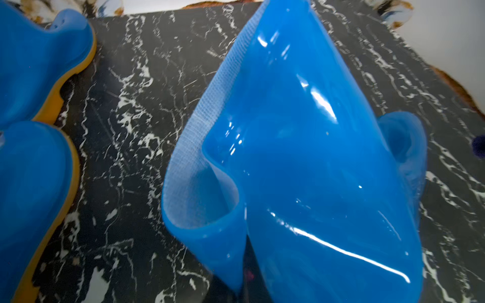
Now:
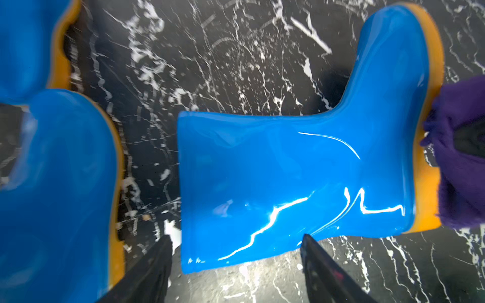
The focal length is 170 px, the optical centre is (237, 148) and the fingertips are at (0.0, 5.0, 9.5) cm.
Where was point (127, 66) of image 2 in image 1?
[111, 110]
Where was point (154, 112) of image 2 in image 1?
[121, 151]
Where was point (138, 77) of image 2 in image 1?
[117, 121]
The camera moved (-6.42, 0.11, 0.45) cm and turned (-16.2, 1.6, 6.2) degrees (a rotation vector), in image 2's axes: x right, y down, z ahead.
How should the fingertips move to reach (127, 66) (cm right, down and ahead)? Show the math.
Match in image 1: (111, 110)
Lens distortion: small
Without the rotation = (111, 110) rotated by (16.2, -1.6, -6.2) degrees = (83, 70)
Shift in x = 83 - 127 = -44 px
Pixels from centre = 83 - 237 = -154 px
Depth = (focal length × move right - pixels from centre × move ahead) / shift = (170 × (-6.42) - (-154) × 0.45) / (-44) = (-1091.4 - (-69.3)) / (-44) = -1022.1 / (-44) = 23.2 cm
Right of the camera ≈ -15.0 cm
Down from the camera ≈ -10.5 cm
From the fingertips = (right, down, depth) - fingertips = (-15.0, -10.5, 23.2) - (0.0, 5.0, 9.5) = (-15.0, -15.5, 13.7) cm
Between the fingers? no
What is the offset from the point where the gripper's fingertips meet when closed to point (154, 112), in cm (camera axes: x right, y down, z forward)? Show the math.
Match in image 1: (121, 151)
Lens distortion: small
Without the rotation = (121, 151) rotated by (16.2, -1.6, -6.2) degrees = (109, 115)
Shift in x = 109 - 154 = -45 px
Pixels from centre = 109 - 237 = -128 px
Depth = (focal length × move right - pixels from centre × move ahead) / shift = (170 × (-6.42) - (-128) × 0.45) / (-45) = (-1091.4 - (-57.6)) / (-45) = -1033.8 / (-45) = 23.0 cm
Right of the camera ≈ -11.1 cm
Down from the camera ≈ -4.5 cm
From the fingertips = (right, down, depth) - fingertips = (-11.1, -4.5, 23.0) - (0.0, 5.0, 9.5) = (-11.1, -9.5, 13.5) cm
Between the fingers? no
